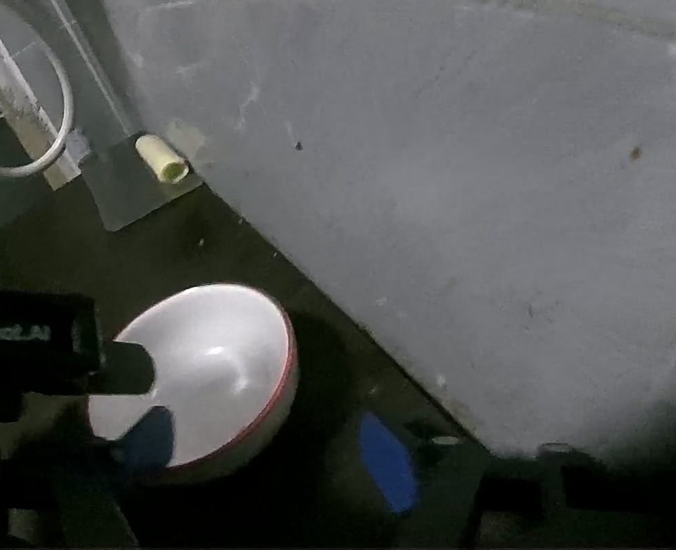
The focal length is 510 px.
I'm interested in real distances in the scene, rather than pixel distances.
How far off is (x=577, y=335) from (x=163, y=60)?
0.252 meters

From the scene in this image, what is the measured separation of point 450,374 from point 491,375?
0.028m

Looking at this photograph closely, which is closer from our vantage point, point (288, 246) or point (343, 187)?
point (343, 187)

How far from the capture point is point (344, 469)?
0.580 ft

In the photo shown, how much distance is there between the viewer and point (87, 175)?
44.2 cm

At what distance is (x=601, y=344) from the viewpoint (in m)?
0.090

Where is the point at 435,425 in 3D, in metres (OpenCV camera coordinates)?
(0.037, 0.055, 0.180)

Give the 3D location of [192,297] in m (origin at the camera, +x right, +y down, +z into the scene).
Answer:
(-0.062, 0.010, 0.210)

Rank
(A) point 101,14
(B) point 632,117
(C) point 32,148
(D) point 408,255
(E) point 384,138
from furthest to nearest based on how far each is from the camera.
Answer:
(C) point 32,148 > (A) point 101,14 > (D) point 408,255 > (E) point 384,138 > (B) point 632,117

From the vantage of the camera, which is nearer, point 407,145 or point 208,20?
point 407,145

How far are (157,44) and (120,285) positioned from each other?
0.154 metres

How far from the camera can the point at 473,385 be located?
15.7 cm

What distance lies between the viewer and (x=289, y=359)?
17.2 centimetres

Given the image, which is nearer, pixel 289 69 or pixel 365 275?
pixel 289 69

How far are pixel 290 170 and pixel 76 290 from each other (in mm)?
210

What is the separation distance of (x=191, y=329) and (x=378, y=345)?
81 millimetres

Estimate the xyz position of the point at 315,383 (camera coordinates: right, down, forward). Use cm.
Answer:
(-0.9, 4.6, 21.0)

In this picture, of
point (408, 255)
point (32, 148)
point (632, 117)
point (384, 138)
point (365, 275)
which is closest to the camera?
point (632, 117)

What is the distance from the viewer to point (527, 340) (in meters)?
0.115

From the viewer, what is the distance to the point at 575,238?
0.082 m

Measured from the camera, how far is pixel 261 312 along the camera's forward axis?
0.652 feet

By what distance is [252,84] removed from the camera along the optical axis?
171mm

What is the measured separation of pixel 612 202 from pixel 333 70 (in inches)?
2.99
